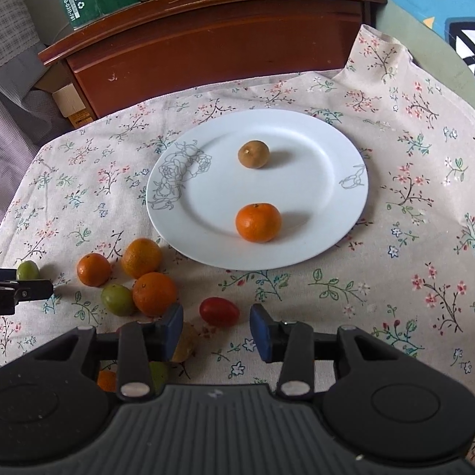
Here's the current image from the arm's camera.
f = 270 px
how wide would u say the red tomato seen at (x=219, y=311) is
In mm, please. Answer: About 28 mm.
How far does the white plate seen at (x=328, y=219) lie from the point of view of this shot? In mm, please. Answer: About 199 mm.
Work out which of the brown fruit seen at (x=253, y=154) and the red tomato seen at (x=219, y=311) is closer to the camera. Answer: The red tomato.
